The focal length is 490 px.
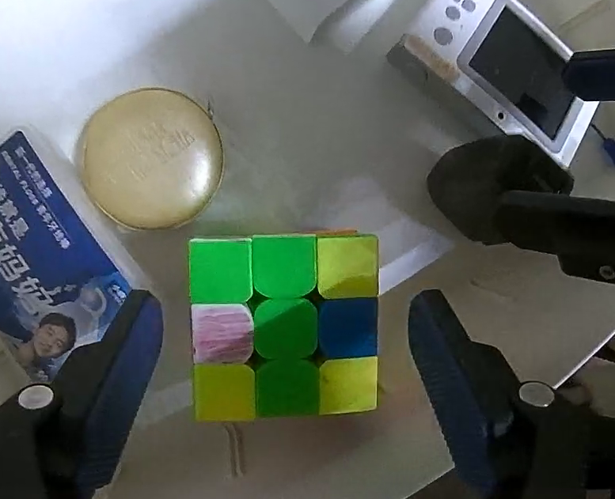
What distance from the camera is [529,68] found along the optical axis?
173 mm

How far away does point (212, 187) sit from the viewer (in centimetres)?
17.1

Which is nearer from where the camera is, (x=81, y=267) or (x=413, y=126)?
(x=81, y=267)

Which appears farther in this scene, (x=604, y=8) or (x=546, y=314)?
(x=604, y=8)

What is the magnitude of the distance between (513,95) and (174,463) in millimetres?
202

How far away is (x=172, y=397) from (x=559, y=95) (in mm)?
200

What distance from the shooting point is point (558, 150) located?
17.6cm

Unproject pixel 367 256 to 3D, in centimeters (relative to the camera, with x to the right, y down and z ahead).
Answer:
(1.7, 0.2, 13.8)

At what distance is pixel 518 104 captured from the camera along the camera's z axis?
17.3cm

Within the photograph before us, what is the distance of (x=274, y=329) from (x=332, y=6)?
4.37 inches

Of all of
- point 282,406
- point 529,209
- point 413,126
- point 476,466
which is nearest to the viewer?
point 476,466

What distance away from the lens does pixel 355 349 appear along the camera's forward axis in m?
0.139

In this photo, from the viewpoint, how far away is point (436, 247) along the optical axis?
0.198m

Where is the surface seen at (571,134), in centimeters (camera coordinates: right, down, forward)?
(11.1, -4.4, 17.7)

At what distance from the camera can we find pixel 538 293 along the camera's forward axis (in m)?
0.163

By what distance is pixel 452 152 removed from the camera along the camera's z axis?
0.177 metres

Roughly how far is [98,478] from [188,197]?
0.112 meters

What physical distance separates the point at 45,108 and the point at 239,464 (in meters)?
0.157

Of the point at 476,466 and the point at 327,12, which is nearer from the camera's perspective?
the point at 476,466

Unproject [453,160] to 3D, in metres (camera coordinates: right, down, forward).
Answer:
(0.054, -0.032, 0.172)

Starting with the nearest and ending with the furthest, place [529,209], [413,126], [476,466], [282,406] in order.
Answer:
[476,466] → [529,209] → [282,406] → [413,126]

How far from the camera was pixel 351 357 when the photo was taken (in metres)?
0.139

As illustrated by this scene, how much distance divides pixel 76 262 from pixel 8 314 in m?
0.033
